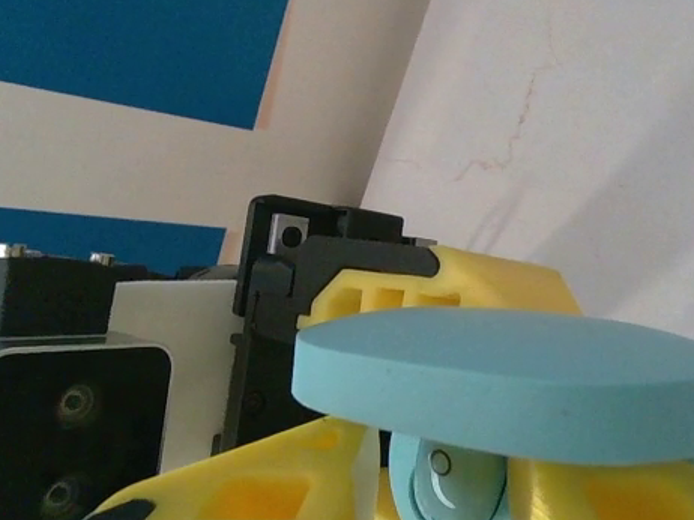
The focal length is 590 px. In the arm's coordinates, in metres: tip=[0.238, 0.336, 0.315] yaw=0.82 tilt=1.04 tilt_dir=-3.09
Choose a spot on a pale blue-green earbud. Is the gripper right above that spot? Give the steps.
Pale blue-green earbud: at (457, 483)
Where the gripper would land: (453, 436)
Error right in the picture ≈ 0.000 m
Error up in the picture ≈ -0.007 m
Picture right, in the arm's axes = (cos(yaw), sin(yaw)) = (cos(0.82), sin(0.82)) = (0.682, 0.731)
Picture up, in the arm's axes = (-sin(yaw), cos(yaw)) = (-0.731, 0.682)
Move = error right · picture right + error up · picture up = 0.000 · (0.682, 0.731) + (-0.007) · (-0.731, 0.682) = (0.005, -0.005) m
Goal = tip + move = (0.238, 0.336) + (0.005, -0.005) = (0.243, 0.331) m
Length of the move = √(0.005² + (-0.005)²) = 0.007 m
Lined up (within 0.02 m)? 0.007 < 0.02, so yes
